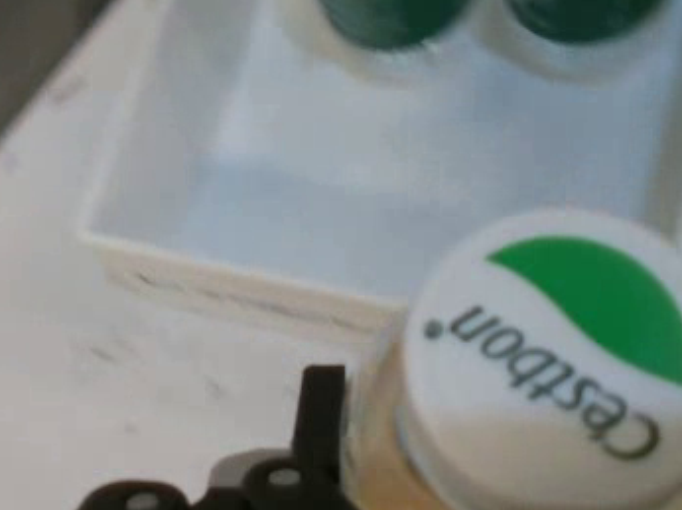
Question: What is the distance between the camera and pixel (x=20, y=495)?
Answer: roughly 462 millimeters

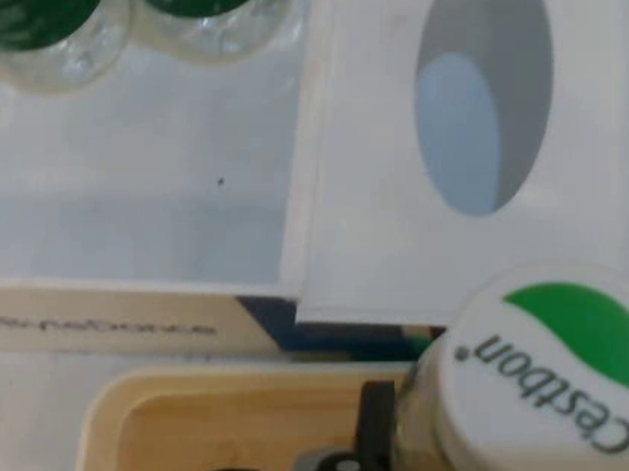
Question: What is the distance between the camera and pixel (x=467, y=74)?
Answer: roughly 325 millimeters

